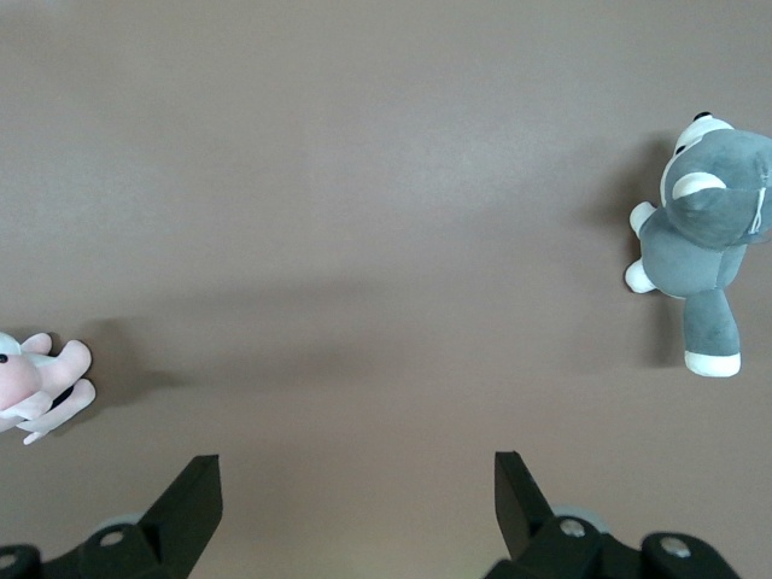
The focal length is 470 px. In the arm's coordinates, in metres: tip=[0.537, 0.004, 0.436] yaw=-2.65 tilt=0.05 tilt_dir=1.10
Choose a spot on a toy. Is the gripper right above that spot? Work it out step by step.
Toy: pixel (714, 211)
Spot straight below the gripper: (391, 288)
Offset right in the image ≈ 0.309 m
Offset up in the image ≈ 0.091 m
Image right, in the arm's axes = (cos(yaw), sin(yaw)) = (cos(-2.65), sin(-2.65)) = (-0.882, -0.472)
Image up, in the arm's axes = (-sin(yaw), cos(yaw)) = (0.472, -0.882)
Move = offset right * image right + offset up * image up = 0.309 * (-0.882, -0.472) + 0.091 * (0.472, -0.882) = (-0.230, -0.226) m
New position = tip + move = (0.537, 0.004) + (-0.230, -0.226) = (0.307, -0.222) m
Distance to move = sqrt((-0.230)^2 + (-0.226)^2) = 0.322 m
Lined up (within 0.02 m)? 0.322 >= 0.02, so no
